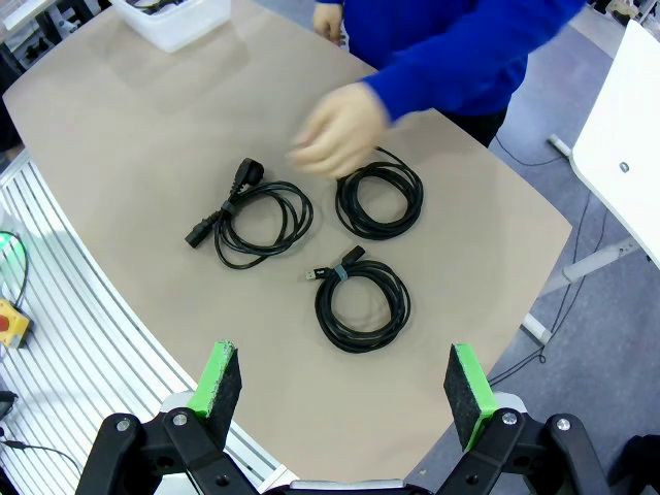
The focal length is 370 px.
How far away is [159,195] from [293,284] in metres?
0.262

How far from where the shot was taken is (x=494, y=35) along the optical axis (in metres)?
0.418

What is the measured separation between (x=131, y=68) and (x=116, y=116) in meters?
0.134

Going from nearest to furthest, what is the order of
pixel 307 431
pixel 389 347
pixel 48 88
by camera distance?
pixel 307 431 < pixel 389 347 < pixel 48 88

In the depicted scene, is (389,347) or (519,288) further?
(519,288)

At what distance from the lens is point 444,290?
1.731 ft

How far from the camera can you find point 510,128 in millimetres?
1772

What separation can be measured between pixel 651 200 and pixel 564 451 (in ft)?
3.007

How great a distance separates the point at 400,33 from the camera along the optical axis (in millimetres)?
585

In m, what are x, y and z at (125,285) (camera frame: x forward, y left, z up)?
(0.501, 0.309, -0.042)

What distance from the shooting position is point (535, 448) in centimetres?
8.1

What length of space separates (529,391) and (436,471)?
513 mm

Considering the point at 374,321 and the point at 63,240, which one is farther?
the point at 63,240

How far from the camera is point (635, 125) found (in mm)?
710

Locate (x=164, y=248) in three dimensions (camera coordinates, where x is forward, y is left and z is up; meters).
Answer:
(0.521, 0.249, 0.013)

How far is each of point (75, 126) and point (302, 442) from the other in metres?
0.704

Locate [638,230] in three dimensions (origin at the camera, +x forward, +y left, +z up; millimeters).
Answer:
(609, -669, 57)

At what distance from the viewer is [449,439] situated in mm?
1309

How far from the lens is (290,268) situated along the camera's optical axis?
52.4 cm

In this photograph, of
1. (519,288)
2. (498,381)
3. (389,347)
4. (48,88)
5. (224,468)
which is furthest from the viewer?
(498,381)

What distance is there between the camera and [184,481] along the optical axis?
1.705ft

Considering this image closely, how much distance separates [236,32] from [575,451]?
0.844 metres

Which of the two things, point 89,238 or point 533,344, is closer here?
point 89,238
